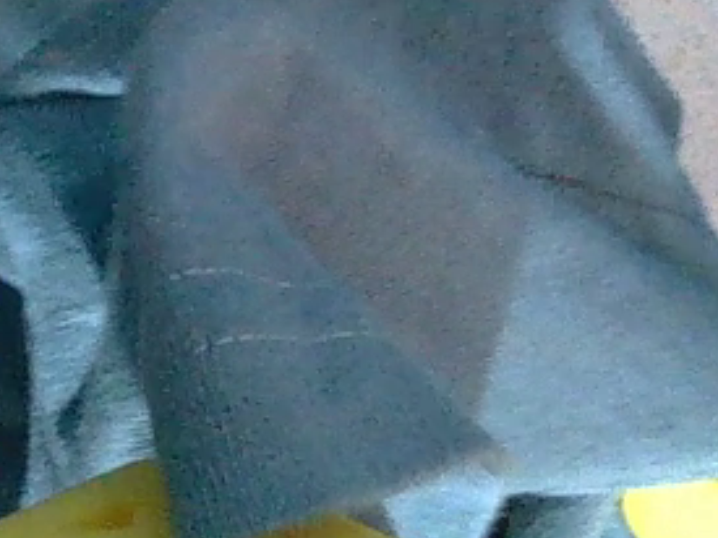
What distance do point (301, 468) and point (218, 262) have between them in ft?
0.072

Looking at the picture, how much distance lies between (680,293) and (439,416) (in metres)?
0.057

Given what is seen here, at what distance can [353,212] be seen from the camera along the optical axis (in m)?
0.114

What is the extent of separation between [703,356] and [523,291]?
0.028m

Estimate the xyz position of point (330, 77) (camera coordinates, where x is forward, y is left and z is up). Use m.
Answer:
(0.116, 0.003, 0.022)

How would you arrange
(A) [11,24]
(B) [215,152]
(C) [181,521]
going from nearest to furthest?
(C) [181,521]
(B) [215,152]
(A) [11,24]

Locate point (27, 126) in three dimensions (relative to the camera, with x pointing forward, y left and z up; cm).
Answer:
(12.0, 4.1, 1.7)

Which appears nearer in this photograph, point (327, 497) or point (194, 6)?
point (327, 497)

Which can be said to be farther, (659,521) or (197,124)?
(659,521)

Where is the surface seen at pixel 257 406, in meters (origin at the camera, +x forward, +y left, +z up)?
(0.082, 0.008, -0.011)

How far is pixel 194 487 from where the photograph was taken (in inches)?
3.08

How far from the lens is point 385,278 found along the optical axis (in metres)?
0.115

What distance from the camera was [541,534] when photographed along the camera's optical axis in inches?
6.62

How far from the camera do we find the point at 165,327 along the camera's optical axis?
0.290 feet

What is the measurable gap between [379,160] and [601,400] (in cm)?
4.1

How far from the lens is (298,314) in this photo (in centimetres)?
9.1

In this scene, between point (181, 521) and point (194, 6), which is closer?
point (181, 521)

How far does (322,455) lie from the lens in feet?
0.263

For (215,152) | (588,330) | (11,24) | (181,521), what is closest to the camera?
(181,521)

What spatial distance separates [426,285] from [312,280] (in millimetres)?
25

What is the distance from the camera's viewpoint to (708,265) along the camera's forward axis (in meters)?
0.140

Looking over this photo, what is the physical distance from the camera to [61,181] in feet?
0.390
